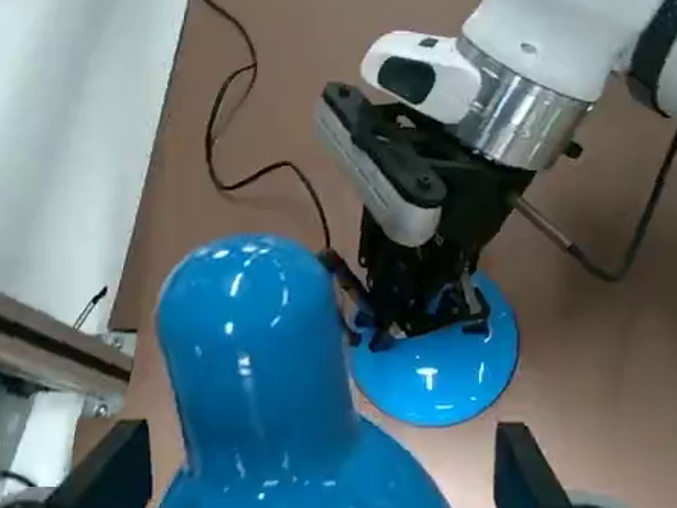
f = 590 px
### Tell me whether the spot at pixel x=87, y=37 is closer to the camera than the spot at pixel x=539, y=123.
no

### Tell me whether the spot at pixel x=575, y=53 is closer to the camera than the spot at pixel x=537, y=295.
yes

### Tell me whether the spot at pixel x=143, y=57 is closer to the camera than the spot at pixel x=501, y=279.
no

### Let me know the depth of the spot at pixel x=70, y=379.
roughly 45.9 centimetres

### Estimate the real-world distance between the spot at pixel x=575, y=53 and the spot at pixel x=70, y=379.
roughly 41.5 centimetres

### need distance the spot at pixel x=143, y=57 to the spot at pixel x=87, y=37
roughly 9.9 centimetres

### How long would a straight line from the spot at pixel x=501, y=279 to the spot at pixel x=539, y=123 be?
roughly 20.8 centimetres

